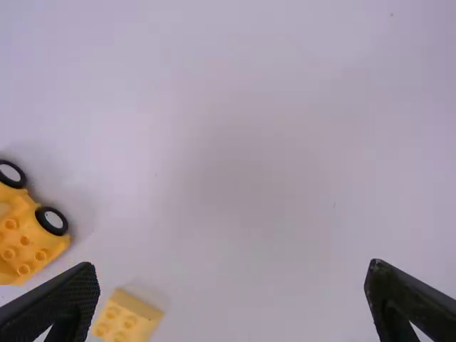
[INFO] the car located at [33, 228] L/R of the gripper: left
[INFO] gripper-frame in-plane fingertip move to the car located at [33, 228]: left by 14.4 cm; down by 5.1 cm
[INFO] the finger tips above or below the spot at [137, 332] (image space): above
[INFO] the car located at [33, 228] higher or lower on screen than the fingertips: higher
